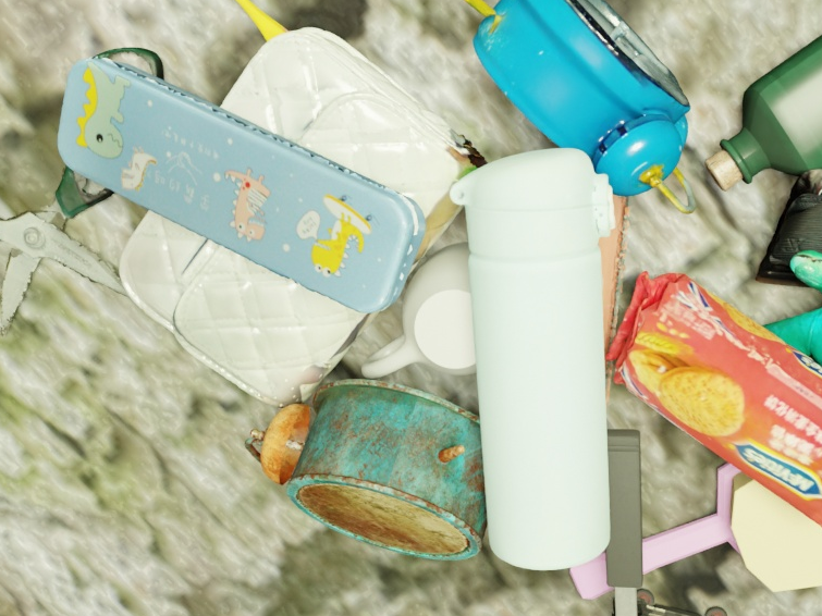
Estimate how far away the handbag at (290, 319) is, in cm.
56.0
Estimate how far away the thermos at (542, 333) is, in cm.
50.3
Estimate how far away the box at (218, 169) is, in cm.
50.4
